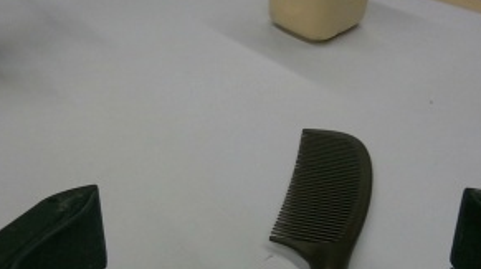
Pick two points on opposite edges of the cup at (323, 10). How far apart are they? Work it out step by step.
True size ≈ 9.5 cm
Endpoints: (270, 10), (364, 10)
Size in pixels = 364 − 270 = 94 px
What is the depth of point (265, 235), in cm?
21.8
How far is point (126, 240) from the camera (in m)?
0.218
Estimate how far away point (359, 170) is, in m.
0.240
